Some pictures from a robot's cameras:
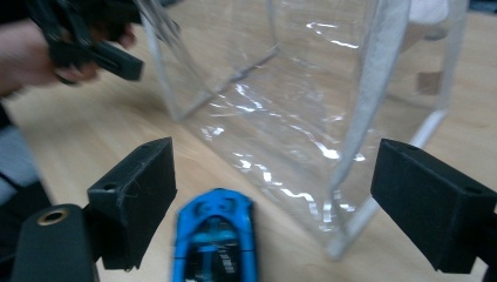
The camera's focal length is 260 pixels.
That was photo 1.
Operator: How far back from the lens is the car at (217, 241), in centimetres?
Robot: 19.6
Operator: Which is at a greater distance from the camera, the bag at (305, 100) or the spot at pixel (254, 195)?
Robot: bag at (305, 100)
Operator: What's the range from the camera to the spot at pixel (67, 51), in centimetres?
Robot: 22.3
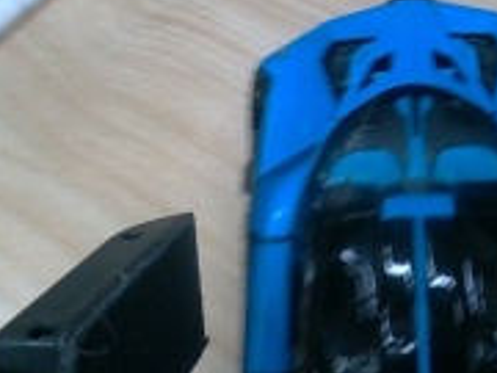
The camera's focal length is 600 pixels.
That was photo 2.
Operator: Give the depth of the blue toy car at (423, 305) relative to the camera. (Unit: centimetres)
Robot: 8.0
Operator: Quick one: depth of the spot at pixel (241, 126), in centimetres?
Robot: 15.2
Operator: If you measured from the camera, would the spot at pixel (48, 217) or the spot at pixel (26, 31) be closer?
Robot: spot at pixel (48, 217)
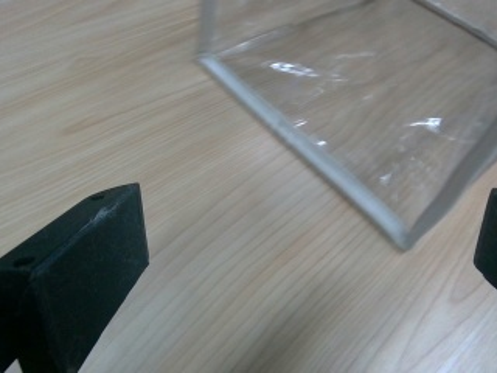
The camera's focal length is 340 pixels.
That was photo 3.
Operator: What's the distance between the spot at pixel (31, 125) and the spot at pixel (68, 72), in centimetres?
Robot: 5.3
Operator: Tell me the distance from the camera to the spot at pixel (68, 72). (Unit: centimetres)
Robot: 25.4
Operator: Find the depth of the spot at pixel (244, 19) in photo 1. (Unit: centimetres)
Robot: 51.0
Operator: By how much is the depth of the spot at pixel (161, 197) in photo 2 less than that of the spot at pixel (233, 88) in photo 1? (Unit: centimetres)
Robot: 21.4
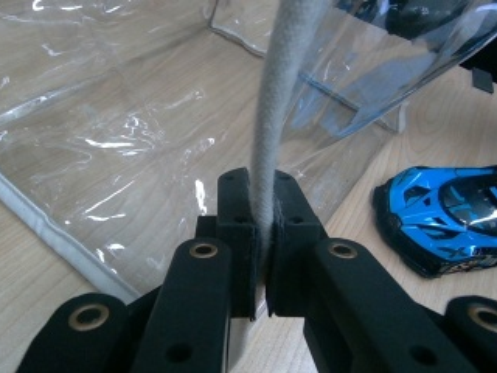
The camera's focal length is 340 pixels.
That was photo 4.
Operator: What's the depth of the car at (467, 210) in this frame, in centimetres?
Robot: 21.0
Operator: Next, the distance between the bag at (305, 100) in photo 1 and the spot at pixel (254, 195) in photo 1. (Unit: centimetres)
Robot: 14.6
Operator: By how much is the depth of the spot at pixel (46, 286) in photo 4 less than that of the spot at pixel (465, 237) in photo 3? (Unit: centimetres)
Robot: 3.6
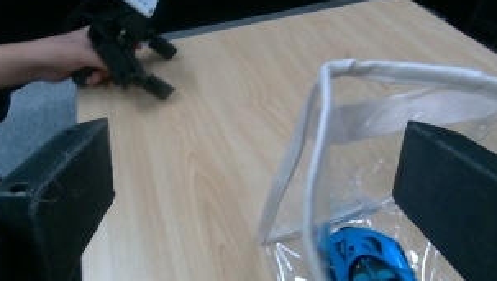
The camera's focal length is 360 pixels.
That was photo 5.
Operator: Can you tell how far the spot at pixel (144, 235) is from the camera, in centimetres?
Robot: 33.6
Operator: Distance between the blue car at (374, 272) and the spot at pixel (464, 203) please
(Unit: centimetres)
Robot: 23.7
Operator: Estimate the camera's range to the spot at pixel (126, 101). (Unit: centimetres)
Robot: 46.7
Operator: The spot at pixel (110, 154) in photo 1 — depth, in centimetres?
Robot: 31.3
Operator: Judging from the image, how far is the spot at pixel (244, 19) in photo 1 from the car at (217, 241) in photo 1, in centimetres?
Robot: 45.0
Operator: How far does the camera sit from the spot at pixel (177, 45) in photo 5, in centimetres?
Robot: 56.3
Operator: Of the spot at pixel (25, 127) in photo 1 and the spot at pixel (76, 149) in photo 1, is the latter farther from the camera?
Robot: no
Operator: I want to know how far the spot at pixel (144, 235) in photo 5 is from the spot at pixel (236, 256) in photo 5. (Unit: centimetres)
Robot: 9.0
